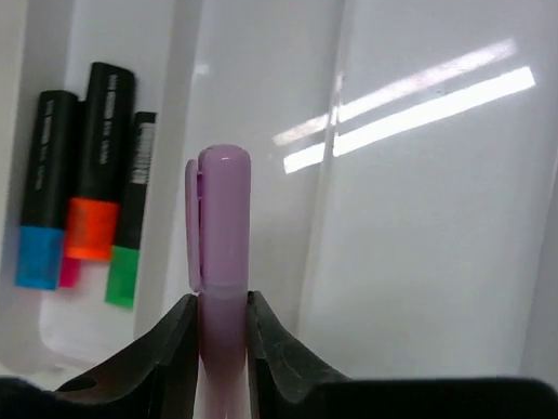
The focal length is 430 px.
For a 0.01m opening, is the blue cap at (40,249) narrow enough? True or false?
false
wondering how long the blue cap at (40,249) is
about 0.031m
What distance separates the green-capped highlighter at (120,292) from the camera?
about 0.229m
